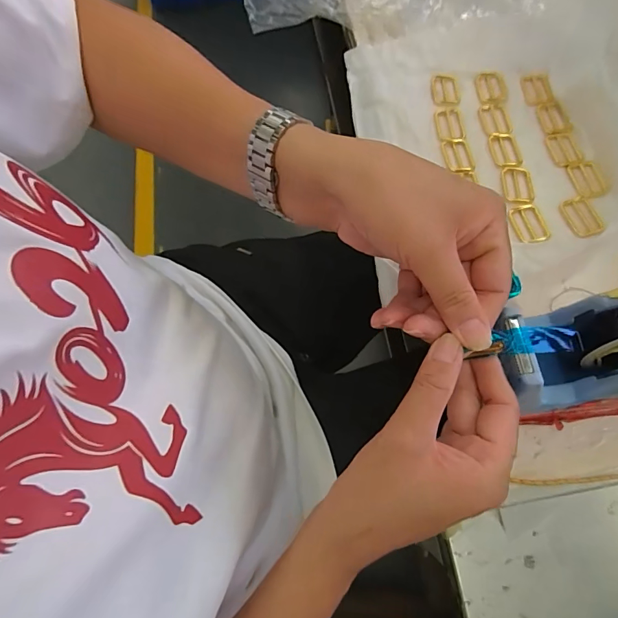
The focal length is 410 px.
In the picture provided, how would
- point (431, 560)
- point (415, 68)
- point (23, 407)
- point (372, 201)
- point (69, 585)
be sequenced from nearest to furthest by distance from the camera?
point (69, 585)
point (23, 407)
point (372, 201)
point (415, 68)
point (431, 560)

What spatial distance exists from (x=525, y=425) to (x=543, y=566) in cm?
10.0

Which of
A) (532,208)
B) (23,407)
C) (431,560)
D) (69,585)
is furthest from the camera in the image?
(431,560)

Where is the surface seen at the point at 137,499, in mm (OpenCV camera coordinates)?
(-80, 91, 205)

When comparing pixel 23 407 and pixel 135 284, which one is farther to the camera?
pixel 135 284

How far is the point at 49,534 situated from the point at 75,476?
0.03m

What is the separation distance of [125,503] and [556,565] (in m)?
0.28

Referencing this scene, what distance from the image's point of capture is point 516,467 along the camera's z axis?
296mm

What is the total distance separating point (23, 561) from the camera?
0.545 feet

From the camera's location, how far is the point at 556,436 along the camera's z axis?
305mm

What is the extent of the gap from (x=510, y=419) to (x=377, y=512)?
0.10 m

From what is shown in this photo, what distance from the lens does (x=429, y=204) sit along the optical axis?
22.2cm

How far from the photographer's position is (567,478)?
0.29 metres

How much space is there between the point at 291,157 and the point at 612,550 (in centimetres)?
34.6

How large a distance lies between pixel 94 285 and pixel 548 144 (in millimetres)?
452

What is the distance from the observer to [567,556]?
267 mm

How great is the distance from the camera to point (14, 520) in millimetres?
174

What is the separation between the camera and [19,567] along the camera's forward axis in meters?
0.16

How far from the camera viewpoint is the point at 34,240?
0.701ft

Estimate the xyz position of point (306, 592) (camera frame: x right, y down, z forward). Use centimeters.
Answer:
(0.0, 15.9, 22.7)

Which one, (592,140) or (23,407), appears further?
(592,140)

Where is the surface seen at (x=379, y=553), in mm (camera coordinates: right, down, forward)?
(40, 137, 223)

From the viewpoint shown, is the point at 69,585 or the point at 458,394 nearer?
the point at 69,585
